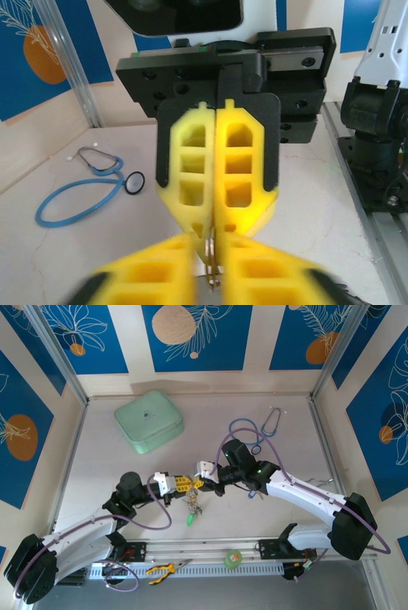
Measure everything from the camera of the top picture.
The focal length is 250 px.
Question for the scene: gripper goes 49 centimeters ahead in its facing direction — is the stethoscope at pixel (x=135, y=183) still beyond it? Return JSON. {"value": false}
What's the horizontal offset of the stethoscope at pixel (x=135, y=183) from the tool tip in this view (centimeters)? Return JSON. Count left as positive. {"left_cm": 13.8}
